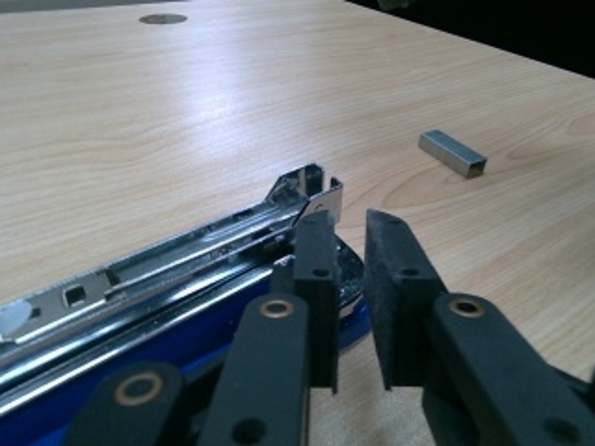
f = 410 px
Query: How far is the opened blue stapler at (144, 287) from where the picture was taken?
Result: approx. 9.8cm
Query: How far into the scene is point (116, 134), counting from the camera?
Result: approx. 22.2cm
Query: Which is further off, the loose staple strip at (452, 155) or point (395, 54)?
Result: point (395, 54)
